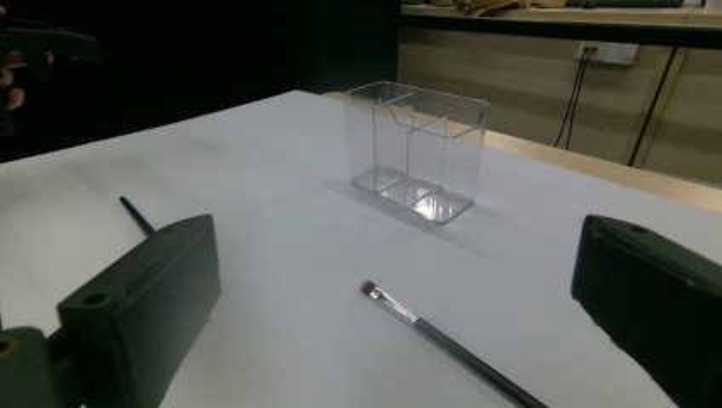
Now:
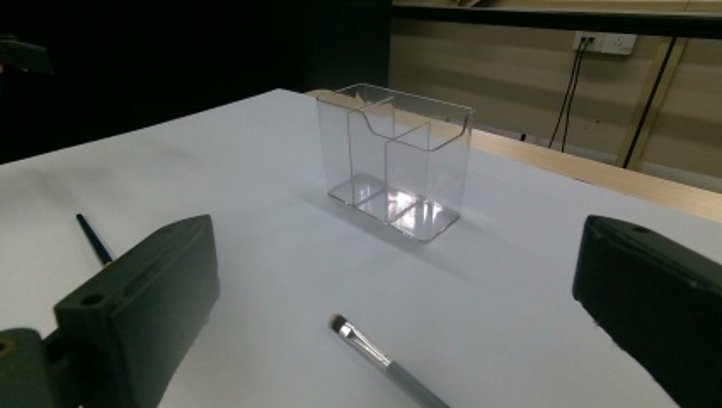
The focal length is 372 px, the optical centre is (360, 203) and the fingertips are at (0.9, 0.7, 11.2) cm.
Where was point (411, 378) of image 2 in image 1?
[438, 331]
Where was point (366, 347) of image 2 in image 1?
[395, 307]
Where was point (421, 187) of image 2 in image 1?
[439, 176]
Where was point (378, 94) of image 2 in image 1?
[400, 90]
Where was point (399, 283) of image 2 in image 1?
[420, 257]
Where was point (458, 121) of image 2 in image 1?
[474, 114]
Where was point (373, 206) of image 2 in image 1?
[394, 193]
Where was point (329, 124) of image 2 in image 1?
[355, 116]
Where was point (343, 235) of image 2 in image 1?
[366, 217]
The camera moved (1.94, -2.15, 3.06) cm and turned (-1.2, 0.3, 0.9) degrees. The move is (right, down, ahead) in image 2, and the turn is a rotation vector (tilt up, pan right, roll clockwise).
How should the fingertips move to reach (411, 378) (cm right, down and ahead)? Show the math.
Same point in image 1: (438, 331)
Lens distortion: small
Without the rotation = (438, 331) rotated by (1.2, -0.3, -0.9) degrees = (437, 321)
Disparity in y = 321 - 378 = -57 px
Pixels from centre = 321 - 203 = 118 px
Depth = (focal length · move down - pixels from centre · move ahead) / disparity = (372 · (-2.15) - 118 · 3.06) / (-57) = (-799.8 - 361.08) / (-57) = -1160.88 / (-57) = 20.4 cm
Right of the camera = (x - centre x) · depth / focal length = (411 - 360) · 20.4 / 372 = 2.8 cm
Down from the camera = (y - centre y) · depth / focal length = (378 - 203) · 20.4 / 372 = 9.6 cm
From the fingertips = (right, down, depth) - fingertips = (2.8, 9.6, 20.4) - (0.9, 0.7, 11.2) = (1.9, 8.9, 9.2) cm
Would closing now pinch that exact spot? no
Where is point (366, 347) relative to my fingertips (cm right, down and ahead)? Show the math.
Same point in image 1: (395, 307)
Lens distortion: small
Without the rotation = (395, 307) rotated by (1.2, -0.3, -0.9) degrees = (394, 298)
Disparity in y = 298 - 347 = -49 px
Pixels from centre = 298 - 203 = 95 px
Depth = (focal length · move down - pixels from centre · move ahead) / disparity = (372 · (-2.15) - 95 · 3.06) / (-49) = (-799.8 - 290.7) / (-49) = -1090.5 / (-49) = 22.3 cm
Right of the camera = (x - centre x) · depth / focal length = (366 - 360) · 22.3 / 372 = 0.4 cm
Down from the camera = (y - centre y) · depth / focal length = (347 - 203) · 22.3 / 372 = 8.6 cm
From the fingertips = (right, down, depth) - fingertips = (0.4, 8.6, 22.3) - (0.9, 0.7, 11.2) = (-0.5, 7.9, 11.1) cm
Would closing now pinch that exact spot? no
